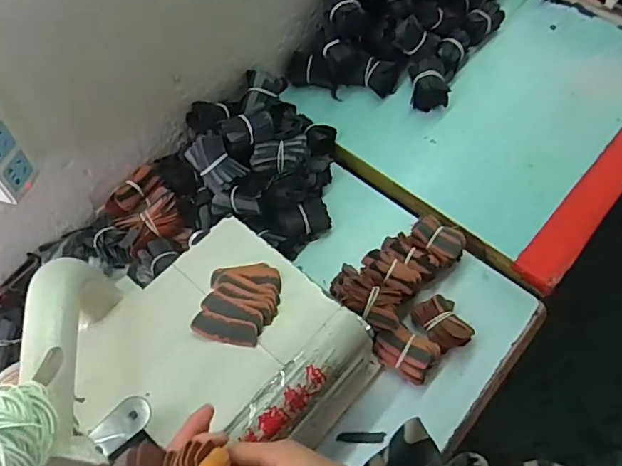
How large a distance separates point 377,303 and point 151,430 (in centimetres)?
28.7

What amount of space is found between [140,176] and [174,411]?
0.352 metres

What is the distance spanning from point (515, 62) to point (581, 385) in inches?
41.25

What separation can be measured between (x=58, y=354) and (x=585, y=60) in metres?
0.875

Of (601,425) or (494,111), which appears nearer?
(494,111)

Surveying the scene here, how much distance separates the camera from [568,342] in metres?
1.459

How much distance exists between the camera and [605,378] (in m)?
1.422

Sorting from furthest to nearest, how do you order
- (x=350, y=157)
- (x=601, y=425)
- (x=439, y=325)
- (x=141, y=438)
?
(x=601, y=425)
(x=350, y=157)
(x=439, y=325)
(x=141, y=438)

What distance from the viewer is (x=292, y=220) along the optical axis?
71.3 cm

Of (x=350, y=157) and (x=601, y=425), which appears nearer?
(x=350, y=157)

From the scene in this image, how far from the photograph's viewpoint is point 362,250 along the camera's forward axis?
0.706 metres

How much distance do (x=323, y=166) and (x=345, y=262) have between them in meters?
0.147

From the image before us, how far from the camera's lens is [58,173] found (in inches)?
24.40

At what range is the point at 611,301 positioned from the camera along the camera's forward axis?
139.5 centimetres

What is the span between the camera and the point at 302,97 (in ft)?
2.806

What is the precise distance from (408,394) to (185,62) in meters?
0.515

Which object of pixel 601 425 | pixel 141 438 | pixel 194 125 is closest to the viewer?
pixel 141 438

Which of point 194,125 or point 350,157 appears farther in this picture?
point 350,157

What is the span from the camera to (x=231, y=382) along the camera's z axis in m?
0.499

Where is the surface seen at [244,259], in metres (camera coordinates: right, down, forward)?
(-0.075, 0.029, 0.564)

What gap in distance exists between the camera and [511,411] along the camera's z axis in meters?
1.413

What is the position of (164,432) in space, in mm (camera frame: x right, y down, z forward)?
(-139, 190, 480)

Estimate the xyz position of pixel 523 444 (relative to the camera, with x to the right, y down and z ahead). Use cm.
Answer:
(57.6, 57.5, 136.7)
